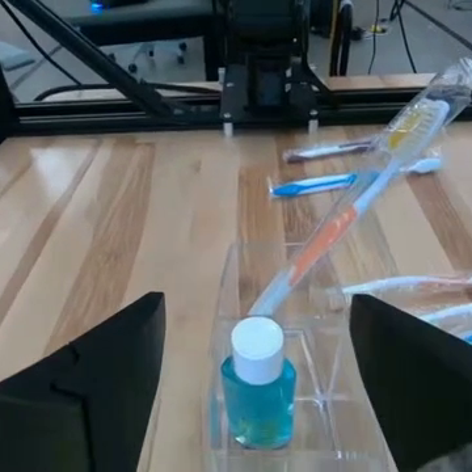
Scanning the photo bottom row first and moving up, which gets encountered later, the white cap located at <257, 332> or the toothbrush located at <329, 182>?
the toothbrush

If a divider were set up midway between the white cap located at <257, 332> and the toothbrush located at <329, 182>, which compartment would the white cap located at <257, 332> end up in, from the camera's view: left or right?
left

Should the photographer's focus distance for the white cap located at <257, 332> be set nearer or farther compared with that for the toothbrush located at <329, 182>?
nearer

Suppose this photo were printed on window glass so it reads correctly from indoors. Seen from indoors, is the white cap located at <257, 332> to the left or right of the toothbrush located at <329, 182>?
left

Does the white cap located at <257, 332> fail to be farther from the camera than the toothbrush located at <329, 182>?
yes

